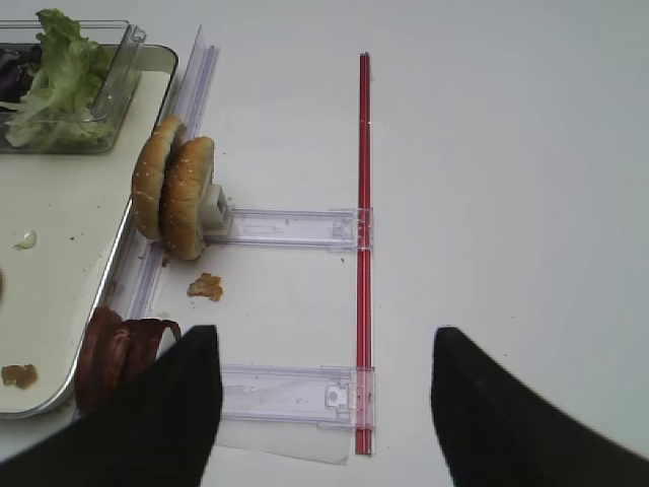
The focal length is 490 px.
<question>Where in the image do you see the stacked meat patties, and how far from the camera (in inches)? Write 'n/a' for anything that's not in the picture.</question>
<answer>x=119, y=350, 11.1 in</answer>
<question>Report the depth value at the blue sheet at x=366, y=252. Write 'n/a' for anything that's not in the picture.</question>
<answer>n/a</answer>
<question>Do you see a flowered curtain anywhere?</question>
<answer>No</answer>
